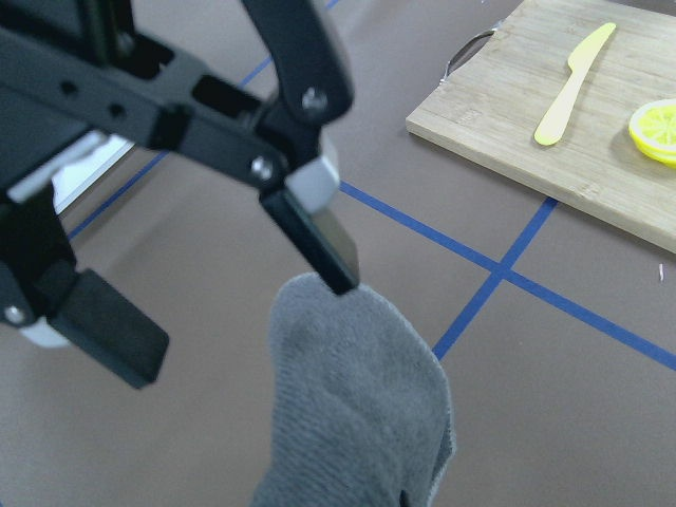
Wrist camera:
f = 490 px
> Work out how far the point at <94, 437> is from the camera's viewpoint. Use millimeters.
401mm
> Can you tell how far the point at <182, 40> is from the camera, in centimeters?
70.4cm
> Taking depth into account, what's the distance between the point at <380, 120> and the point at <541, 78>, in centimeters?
15.9cm
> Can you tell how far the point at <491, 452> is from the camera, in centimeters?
32.2cm
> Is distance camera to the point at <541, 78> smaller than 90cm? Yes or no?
yes
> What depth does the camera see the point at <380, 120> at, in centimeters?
51.4cm
